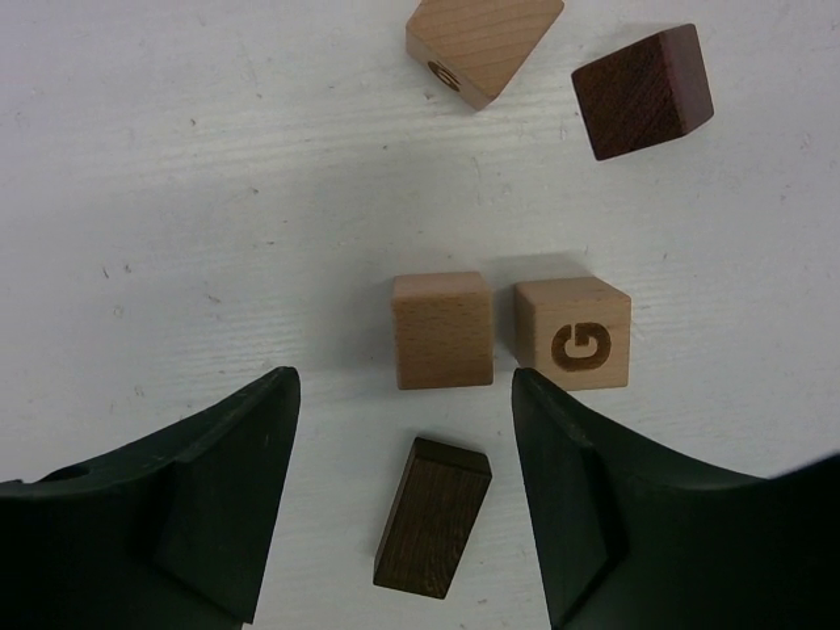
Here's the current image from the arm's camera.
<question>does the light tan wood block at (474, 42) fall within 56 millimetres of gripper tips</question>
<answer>Nope.</answer>
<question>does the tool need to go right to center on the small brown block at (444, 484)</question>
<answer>Yep.</answer>
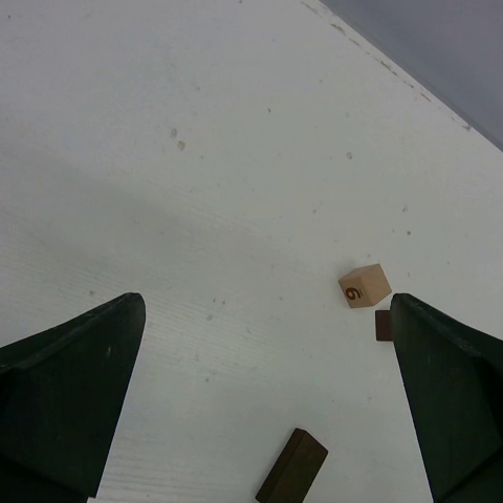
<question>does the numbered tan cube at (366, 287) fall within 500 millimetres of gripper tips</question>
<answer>Yep.</answer>
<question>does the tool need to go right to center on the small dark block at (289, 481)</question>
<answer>Yep.</answer>
